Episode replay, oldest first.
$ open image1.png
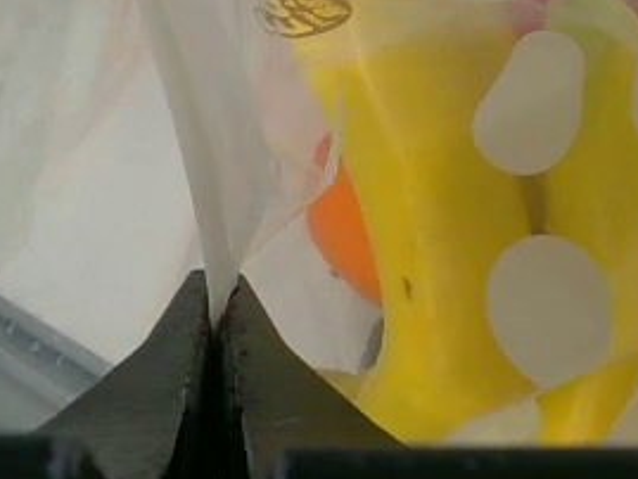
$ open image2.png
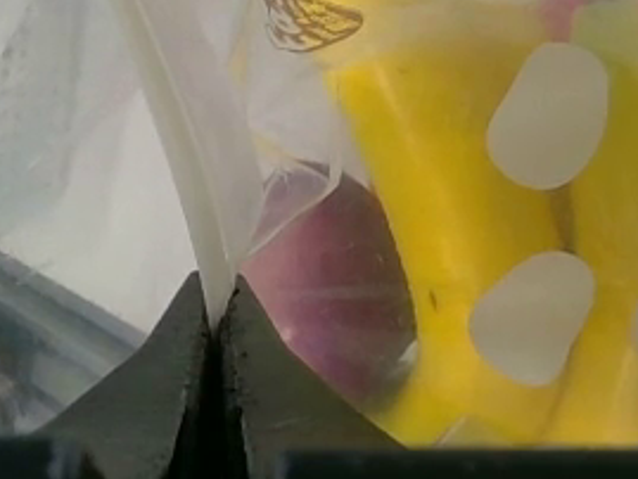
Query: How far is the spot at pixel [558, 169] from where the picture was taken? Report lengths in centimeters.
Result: approximately 18.8 centimeters
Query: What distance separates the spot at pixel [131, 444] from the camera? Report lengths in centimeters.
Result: approximately 7.8 centimeters
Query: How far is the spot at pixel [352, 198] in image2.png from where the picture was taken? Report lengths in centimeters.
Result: approximately 19.2 centimeters
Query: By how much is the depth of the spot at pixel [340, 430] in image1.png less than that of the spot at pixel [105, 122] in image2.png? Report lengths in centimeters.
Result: 37.7 centimeters
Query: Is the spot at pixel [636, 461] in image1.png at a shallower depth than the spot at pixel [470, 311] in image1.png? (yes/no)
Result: yes
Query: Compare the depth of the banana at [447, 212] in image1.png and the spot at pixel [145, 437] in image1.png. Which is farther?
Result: the banana at [447, 212] in image1.png
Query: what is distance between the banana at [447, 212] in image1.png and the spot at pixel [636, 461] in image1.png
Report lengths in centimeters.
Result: approximately 15.4 centimeters
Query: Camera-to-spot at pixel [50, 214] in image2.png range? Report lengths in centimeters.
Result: approximately 49.6 centimeters
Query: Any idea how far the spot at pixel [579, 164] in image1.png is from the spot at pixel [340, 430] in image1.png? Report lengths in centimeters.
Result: approximately 12.8 centimeters
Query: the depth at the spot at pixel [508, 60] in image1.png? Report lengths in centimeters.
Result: approximately 18.5 centimeters
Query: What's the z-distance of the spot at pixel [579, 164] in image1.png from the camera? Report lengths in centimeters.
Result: approximately 19.5 centimeters
